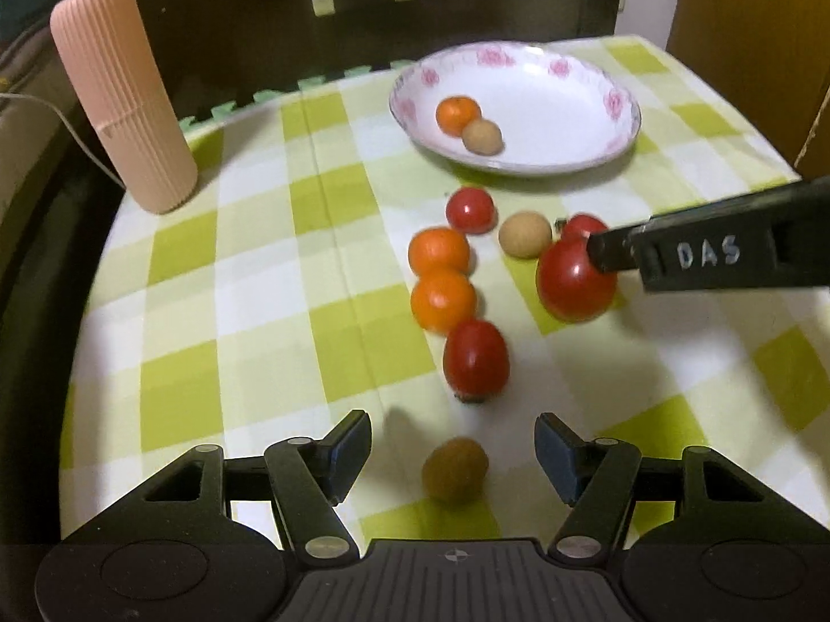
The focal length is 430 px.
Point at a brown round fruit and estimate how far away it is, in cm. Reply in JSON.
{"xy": [455, 471], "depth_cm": 16.4}
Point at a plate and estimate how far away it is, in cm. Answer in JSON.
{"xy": [563, 116], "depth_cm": 30.6}
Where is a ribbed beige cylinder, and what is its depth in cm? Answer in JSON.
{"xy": [141, 154], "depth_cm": 21.7}
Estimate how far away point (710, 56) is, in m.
0.68
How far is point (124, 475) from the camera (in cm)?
16.7
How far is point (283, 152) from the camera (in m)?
0.30
